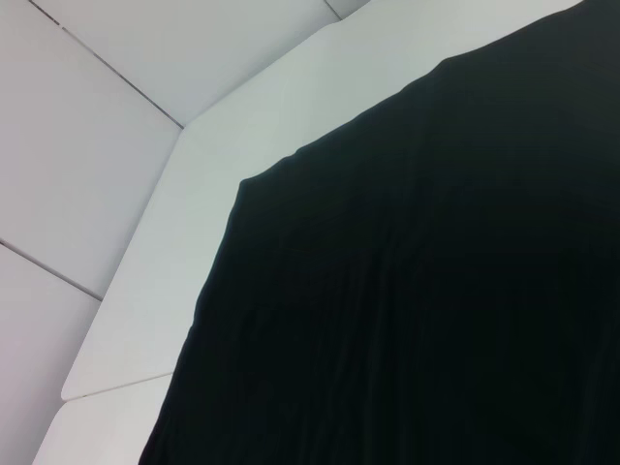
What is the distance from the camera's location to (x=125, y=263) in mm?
991

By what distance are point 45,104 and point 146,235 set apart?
0.277 meters

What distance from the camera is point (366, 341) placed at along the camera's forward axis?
478mm

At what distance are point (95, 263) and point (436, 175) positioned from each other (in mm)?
665

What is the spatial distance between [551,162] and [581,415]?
19.9 cm

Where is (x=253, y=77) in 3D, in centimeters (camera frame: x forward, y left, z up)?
(106.7, 11.3, 28.3)

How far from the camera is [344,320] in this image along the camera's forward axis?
51.2 cm

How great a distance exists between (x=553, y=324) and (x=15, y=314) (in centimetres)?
78.0

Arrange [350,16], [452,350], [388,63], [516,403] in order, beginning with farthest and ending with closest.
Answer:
1. [350,16]
2. [388,63]
3. [452,350]
4. [516,403]

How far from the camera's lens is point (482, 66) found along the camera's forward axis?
58.1 cm

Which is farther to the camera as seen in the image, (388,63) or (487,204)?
(388,63)

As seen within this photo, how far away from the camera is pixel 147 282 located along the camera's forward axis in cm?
87.3

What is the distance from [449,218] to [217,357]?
0.288 meters

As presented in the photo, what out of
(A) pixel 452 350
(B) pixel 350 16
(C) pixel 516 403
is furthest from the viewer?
(B) pixel 350 16

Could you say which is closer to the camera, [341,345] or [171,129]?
[341,345]

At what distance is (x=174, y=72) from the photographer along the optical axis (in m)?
1.091

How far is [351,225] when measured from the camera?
0.586 m

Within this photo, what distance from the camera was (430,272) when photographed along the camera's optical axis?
47.2cm

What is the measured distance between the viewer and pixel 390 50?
0.750m

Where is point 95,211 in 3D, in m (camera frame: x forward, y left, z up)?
(1.009, 0.376, 0.038)

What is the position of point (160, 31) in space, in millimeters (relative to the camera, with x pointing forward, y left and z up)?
(1028, 270, 352)

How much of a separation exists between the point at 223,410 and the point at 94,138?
0.660 metres

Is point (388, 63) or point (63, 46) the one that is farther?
point (63, 46)
